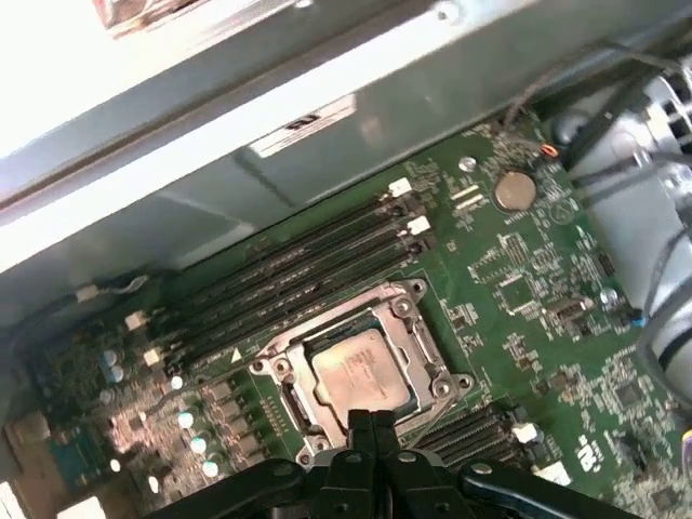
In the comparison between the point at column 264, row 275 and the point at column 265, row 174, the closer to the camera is the point at column 265, row 174.
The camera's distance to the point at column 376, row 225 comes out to 9 in.
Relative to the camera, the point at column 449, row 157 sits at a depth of 9 in.
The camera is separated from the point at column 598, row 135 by 9 in.
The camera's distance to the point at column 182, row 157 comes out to 3 in.
